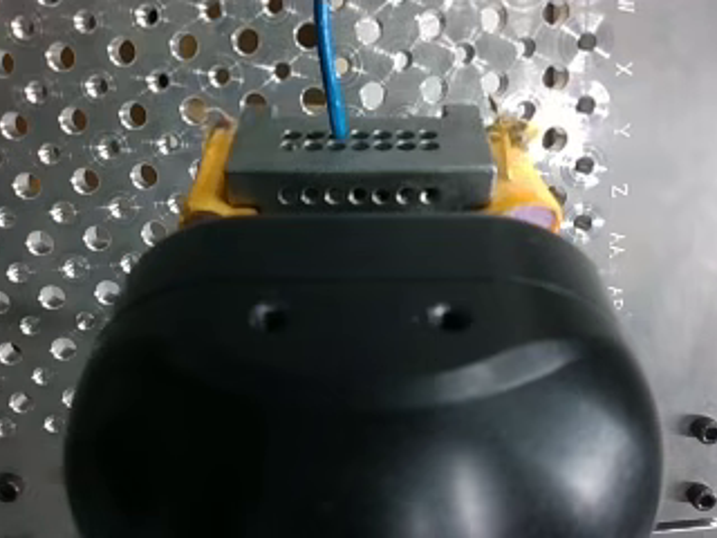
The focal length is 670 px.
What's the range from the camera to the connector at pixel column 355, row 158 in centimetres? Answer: 12.1 cm
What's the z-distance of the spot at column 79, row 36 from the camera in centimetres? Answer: 21.5 cm
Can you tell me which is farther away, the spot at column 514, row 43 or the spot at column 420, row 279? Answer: the spot at column 514, row 43
